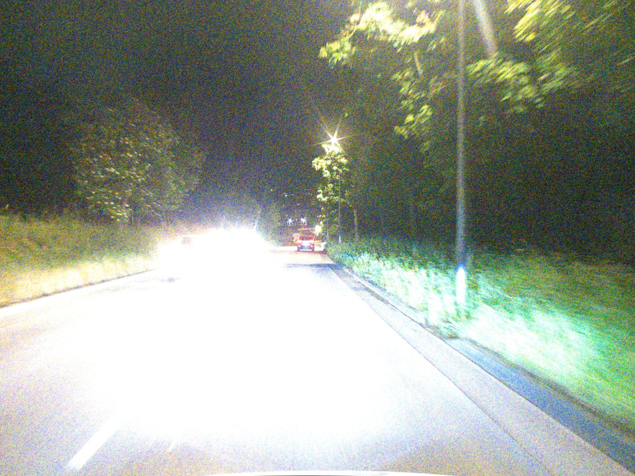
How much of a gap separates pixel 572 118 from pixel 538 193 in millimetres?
5412

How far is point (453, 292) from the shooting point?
41.5 ft

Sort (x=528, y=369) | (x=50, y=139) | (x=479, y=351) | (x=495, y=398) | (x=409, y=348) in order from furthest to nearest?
(x=50, y=139) → (x=409, y=348) → (x=479, y=351) → (x=528, y=369) → (x=495, y=398)

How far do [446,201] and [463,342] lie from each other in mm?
35601

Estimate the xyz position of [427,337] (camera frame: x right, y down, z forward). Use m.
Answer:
(1.68, 1.46, 9.89)

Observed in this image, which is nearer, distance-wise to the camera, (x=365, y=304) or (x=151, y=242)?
(x=365, y=304)

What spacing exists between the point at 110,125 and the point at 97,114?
1833 mm

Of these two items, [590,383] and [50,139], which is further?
[50,139]

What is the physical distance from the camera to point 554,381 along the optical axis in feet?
20.1

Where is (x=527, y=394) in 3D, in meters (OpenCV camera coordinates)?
(2.05, 1.46, 6.30)

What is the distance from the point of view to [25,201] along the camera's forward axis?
4954cm

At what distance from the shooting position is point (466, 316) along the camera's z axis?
379 inches

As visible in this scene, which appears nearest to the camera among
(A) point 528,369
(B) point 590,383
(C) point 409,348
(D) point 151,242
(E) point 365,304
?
(B) point 590,383

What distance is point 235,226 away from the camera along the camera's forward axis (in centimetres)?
6875

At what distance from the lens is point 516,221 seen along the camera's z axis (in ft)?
98.7

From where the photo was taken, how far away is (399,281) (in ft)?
50.3

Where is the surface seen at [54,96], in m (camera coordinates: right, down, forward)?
(-23.58, -12.02, 56.80)

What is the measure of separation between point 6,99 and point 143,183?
2478 cm

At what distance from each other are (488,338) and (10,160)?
4938 cm

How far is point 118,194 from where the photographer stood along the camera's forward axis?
2602 centimetres

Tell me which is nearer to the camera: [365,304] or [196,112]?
[365,304]

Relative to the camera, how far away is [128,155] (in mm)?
26713

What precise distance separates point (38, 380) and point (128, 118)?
23.2 metres
